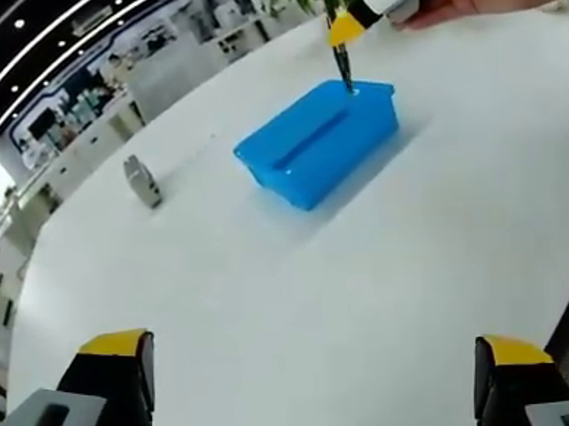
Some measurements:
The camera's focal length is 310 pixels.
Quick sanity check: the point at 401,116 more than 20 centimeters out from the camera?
yes
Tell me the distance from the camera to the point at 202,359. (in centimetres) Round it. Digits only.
24
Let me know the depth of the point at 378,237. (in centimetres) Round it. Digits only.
25
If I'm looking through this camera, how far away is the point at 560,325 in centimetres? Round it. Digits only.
12
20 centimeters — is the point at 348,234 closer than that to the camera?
no
